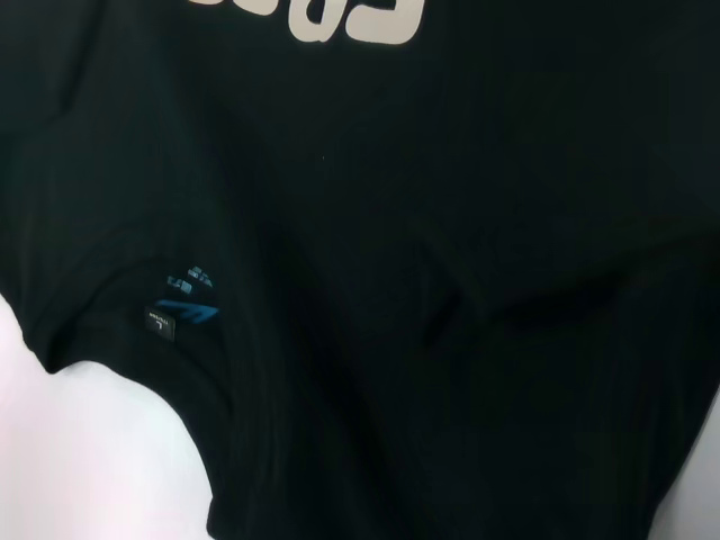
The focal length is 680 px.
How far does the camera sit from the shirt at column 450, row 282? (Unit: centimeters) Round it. 23 centimetres.
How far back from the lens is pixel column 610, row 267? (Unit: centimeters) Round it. 20 centimetres.
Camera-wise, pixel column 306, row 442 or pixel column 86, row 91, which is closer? Pixel column 306, row 442.
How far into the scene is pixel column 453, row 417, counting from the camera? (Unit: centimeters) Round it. 23 centimetres.
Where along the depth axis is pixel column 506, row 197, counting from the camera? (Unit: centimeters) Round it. 23 centimetres.
